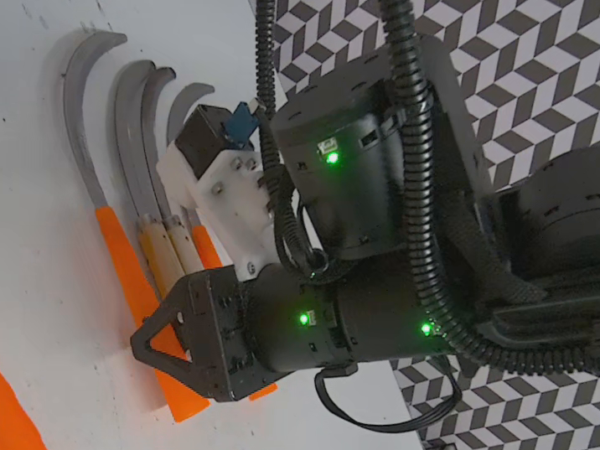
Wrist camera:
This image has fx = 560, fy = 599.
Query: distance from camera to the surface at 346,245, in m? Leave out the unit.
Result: 0.254
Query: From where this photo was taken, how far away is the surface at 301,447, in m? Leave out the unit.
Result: 0.486
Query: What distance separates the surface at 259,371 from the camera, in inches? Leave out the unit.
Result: 12.1
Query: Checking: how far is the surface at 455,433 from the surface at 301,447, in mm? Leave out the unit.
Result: 324
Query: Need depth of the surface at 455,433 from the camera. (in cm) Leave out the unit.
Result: 73.8
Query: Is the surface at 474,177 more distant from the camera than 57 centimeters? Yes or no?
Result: No
